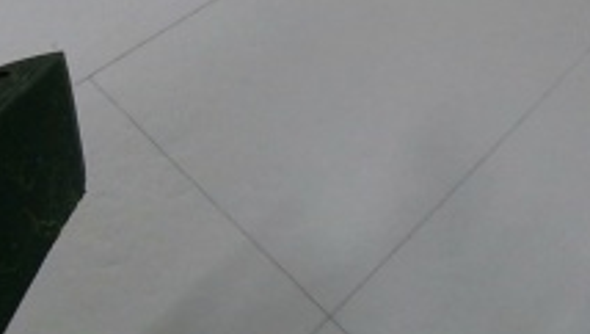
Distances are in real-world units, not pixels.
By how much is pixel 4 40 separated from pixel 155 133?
0.183 ft

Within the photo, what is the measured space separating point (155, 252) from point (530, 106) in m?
0.11

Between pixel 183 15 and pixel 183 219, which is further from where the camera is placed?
pixel 183 15

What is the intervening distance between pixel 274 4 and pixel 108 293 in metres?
0.10

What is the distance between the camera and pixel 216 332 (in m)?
0.13

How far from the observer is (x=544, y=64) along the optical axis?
17.1 centimetres

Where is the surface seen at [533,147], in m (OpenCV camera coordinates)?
(0.063, -0.005, 0.155)

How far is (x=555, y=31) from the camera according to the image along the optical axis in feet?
0.58

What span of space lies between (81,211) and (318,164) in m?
0.06

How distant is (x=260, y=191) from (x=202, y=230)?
0.02 meters

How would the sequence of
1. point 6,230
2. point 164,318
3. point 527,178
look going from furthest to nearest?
point 527,178, point 164,318, point 6,230

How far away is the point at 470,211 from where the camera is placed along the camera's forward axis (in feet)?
0.47

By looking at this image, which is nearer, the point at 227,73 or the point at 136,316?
the point at 136,316

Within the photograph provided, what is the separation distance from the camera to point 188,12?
176mm

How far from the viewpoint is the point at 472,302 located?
0.13 meters

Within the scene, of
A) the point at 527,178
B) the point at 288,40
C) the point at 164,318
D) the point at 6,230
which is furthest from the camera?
the point at 288,40

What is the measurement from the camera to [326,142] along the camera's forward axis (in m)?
0.15

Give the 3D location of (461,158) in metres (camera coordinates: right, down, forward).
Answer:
(0.043, -0.002, 0.152)

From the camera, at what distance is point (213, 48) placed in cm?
16.9

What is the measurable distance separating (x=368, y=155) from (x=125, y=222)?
0.06 metres

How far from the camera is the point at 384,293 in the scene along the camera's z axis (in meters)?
0.13

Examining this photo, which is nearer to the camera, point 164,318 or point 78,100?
point 164,318

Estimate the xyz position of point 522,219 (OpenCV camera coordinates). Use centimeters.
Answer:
(5.5, 1.3, 14.4)
